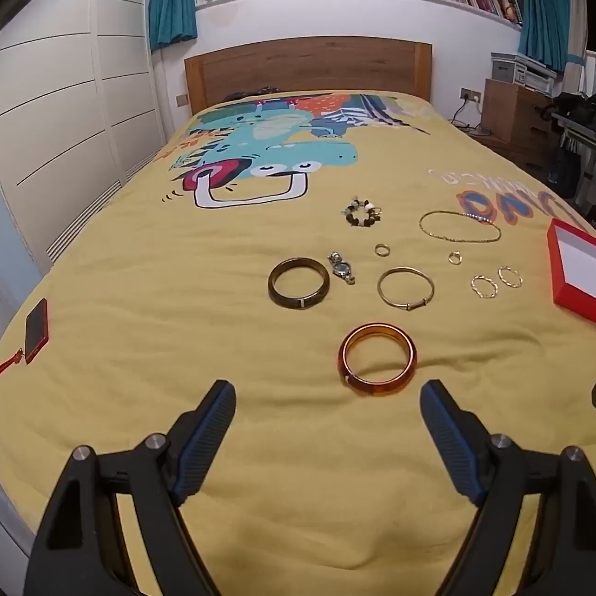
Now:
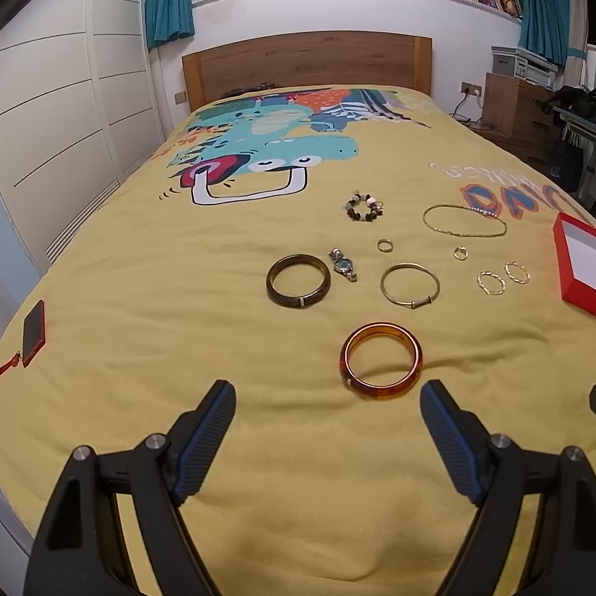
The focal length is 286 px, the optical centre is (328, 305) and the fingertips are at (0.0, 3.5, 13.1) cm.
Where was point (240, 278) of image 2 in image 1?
[243, 279]
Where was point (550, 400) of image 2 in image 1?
[541, 398]
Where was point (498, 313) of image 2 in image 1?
[491, 315]
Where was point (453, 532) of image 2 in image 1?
[449, 522]
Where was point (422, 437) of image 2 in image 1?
[418, 431]
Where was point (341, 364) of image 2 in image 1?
[339, 362]
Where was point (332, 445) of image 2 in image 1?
[331, 439]
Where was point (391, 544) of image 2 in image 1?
[387, 533]
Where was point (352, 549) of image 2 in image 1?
[350, 538]
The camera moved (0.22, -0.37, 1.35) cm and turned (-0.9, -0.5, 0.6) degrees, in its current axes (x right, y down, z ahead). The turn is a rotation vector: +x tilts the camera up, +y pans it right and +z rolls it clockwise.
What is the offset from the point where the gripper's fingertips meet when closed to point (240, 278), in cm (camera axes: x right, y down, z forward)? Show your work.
Match in image 1: (243, 279)
Lens distortion: small
Without the rotation = (243, 279) rotated by (0.9, 0.5, -0.6) degrees = (245, 275)
Shift in x = 245 − 240 = 5 px, too small to triangulate
Depth by eye ≈ 33.9 cm
Right of the camera ≈ -10.9 cm
Down from the camera ≈ -3.4 cm
From the fingertips = (right, down, depth) − fingertips = (-10.9, -3.4, 33.9) − (0.0, 3.5, 13.1) = (-10.9, -6.9, 20.8) cm
If I closed now, would that point be between the fingertips? no
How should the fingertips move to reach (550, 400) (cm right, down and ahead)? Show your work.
Match in image 1: (541, 398)
Lens distortion: too large to triangulate
Depth by eye ≈ 19.9 cm
Right of the camera ≈ 21.0 cm
Down from the camera ≈ 9.0 cm
From the fingertips = (right, down, depth) − fingertips = (21.0, 9.0, 19.9) − (0.0, 3.5, 13.1) = (21.0, 5.5, 6.8) cm
If I closed now, would that point be between the fingertips? no
